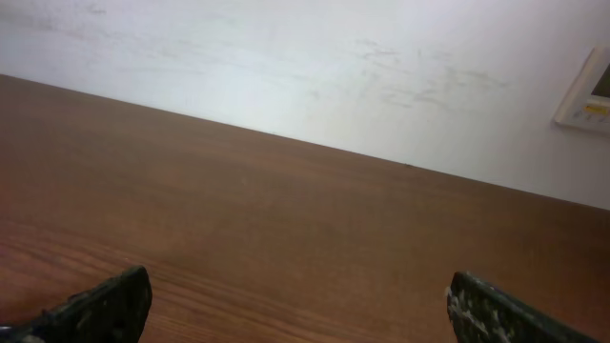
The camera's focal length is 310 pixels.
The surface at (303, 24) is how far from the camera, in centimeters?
54.5 cm

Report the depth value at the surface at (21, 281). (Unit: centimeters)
26.9 cm

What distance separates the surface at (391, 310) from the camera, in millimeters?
306 mm

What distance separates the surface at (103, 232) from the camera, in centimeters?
33.4 cm

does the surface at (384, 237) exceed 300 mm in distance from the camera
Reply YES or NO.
YES

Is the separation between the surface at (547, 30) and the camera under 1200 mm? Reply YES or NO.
YES

